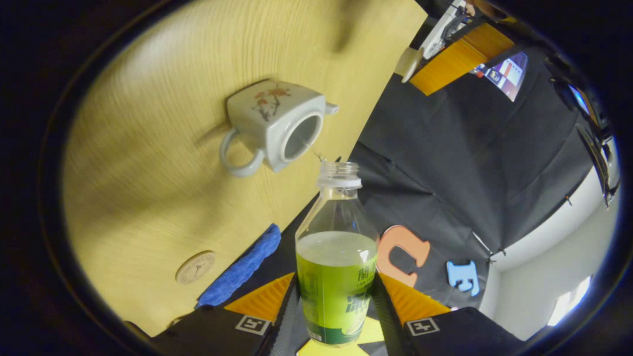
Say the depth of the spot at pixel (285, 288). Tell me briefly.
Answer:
Somewhere near 4.2 inches.
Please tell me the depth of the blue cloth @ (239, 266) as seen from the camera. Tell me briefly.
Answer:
Close to 17.5 inches.
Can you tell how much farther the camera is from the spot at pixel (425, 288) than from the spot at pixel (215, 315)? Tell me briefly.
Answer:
by 23.5 inches
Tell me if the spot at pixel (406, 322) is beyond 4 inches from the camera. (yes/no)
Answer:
no
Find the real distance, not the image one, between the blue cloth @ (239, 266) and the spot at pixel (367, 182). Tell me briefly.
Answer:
I'd say 29.9 inches.
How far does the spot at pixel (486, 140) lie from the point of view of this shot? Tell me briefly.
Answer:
Close to 27.7 inches.
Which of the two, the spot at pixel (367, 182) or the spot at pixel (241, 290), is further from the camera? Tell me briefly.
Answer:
I think the spot at pixel (367, 182).
